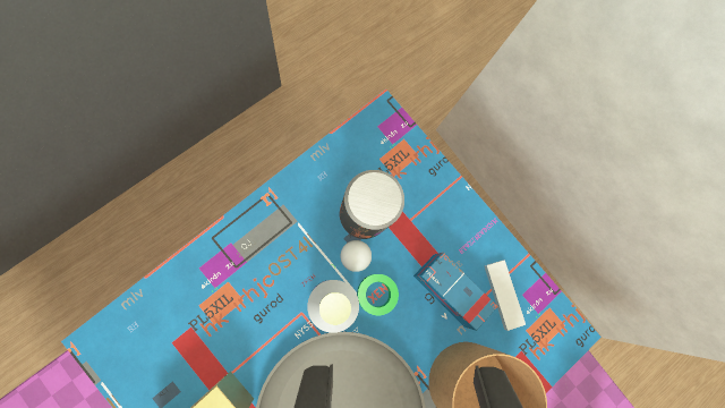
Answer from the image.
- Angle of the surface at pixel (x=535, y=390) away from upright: 0 degrees
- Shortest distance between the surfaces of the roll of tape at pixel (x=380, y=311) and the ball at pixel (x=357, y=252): 1.1 centimeters
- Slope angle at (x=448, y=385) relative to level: 90 degrees
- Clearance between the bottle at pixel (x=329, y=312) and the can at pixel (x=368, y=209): 6.1 centimeters
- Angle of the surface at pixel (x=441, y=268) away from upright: 89 degrees
